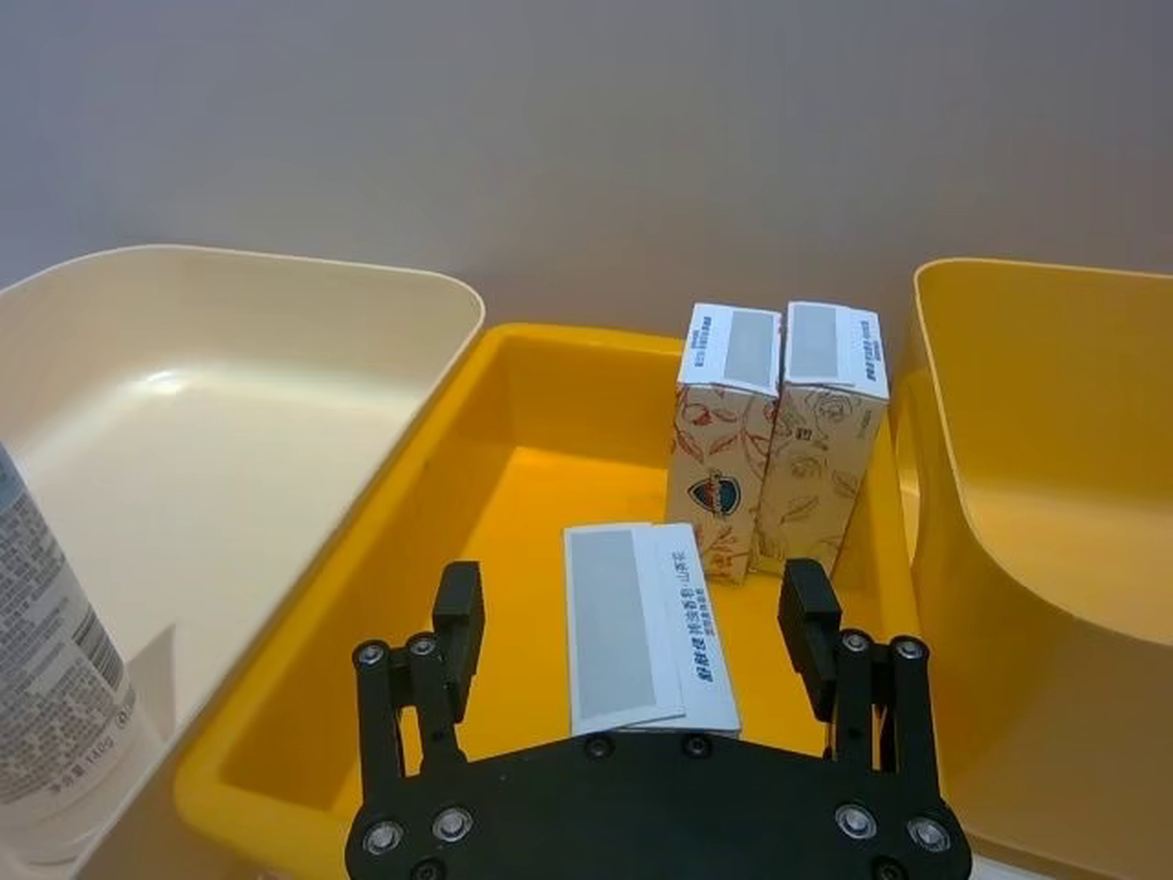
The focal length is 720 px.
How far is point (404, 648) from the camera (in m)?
0.15
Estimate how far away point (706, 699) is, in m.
0.15
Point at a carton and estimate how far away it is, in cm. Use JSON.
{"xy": [833, 404], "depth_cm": 24.8}
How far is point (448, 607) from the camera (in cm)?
15.3
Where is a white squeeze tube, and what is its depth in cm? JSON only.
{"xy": [79, 741], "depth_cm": 20.4}
